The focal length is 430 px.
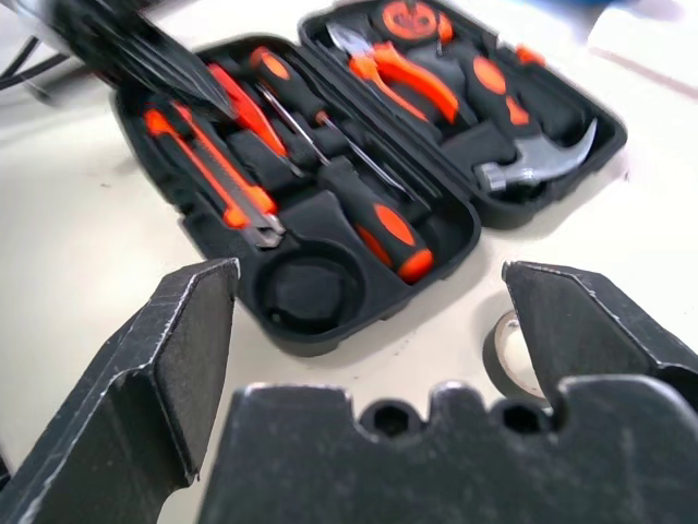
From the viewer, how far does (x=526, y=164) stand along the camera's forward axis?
0.270 metres

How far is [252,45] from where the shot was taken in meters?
0.328

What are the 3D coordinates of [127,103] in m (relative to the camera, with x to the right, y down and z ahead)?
(-0.147, -0.107, 0.288)

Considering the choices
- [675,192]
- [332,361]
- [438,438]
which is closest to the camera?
[438,438]

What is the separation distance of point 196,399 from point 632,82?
411 mm

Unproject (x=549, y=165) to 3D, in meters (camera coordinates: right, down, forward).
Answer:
(0.130, -0.061, 0.271)

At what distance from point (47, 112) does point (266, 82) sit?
6.38 inches

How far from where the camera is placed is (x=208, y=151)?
10.57 inches

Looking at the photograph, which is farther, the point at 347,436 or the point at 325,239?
the point at 325,239

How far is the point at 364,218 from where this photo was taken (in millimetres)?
243

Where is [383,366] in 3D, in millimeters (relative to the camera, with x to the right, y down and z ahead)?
(20, 52, 215)

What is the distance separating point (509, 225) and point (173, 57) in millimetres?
230

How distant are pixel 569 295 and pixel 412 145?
212 millimetres

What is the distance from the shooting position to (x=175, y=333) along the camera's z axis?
0.065 m

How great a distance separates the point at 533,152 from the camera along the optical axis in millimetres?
276

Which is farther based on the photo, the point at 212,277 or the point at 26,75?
the point at 26,75

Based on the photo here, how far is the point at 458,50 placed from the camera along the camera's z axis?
0.337 meters

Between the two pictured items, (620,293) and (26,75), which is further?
(26,75)

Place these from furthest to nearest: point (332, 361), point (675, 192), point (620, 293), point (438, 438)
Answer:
point (675, 192) → point (332, 361) → point (620, 293) → point (438, 438)

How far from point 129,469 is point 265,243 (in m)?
0.183

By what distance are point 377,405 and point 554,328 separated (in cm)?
4.6

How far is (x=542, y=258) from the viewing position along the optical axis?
24.8 centimetres

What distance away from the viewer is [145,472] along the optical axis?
0.060 meters
